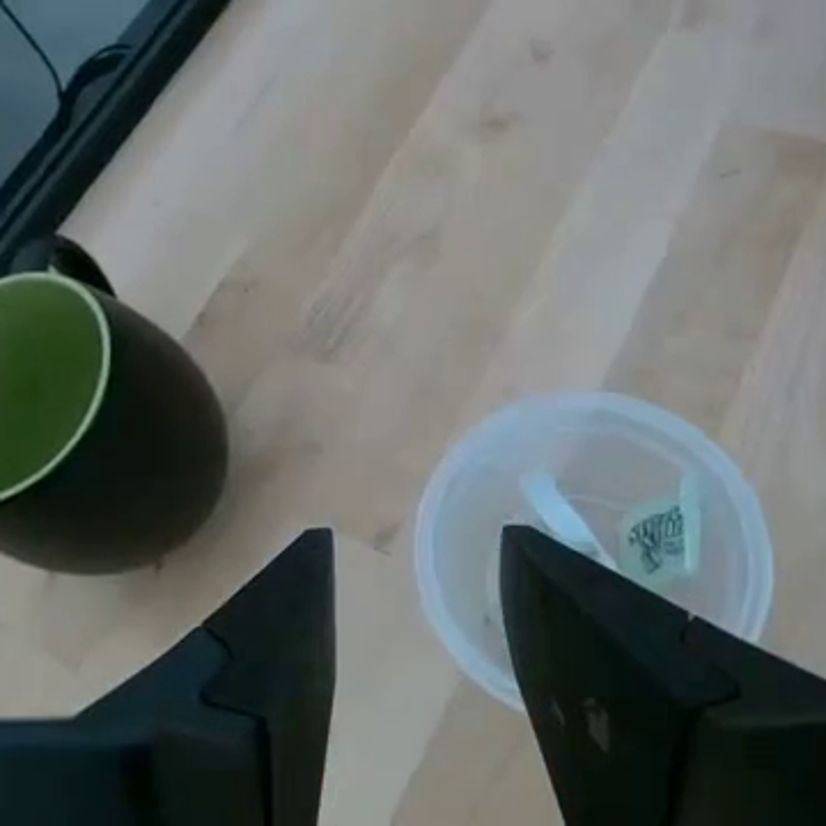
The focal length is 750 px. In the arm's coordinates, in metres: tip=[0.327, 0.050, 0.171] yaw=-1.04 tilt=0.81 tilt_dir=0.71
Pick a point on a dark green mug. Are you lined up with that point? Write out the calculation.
Dark green mug: at (65, 352)
Going straight down, the gripper lands at: (458, 662)
Error right in the picture ≈ -0.136 m
Error up in the picture ≈ 0.112 m
Picture right, in the arm's axes = (cos(yaw), sin(yaw)) = (cos(-1.04), sin(-1.04)) = (0.506, -0.862)
Picture up, in the arm's axes = (-sin(yaw), cos(yaw)) = (0.862, 0.506)
Move = error right × picture right + error up × picture up = -0.136 × (0.506, -0.862) + 0.112 × (0.862, 0.506) = (0.028, 0.174) m
New position = tip + move = (0.327, 0.050) + (0.028, 0.174) = (0.355, 0.224) m
Length of the move = √(0.028² + 0.174²) = 0.176 m
Lined up (within 0.02 m)? 0.176 ≥ 0.02, so no
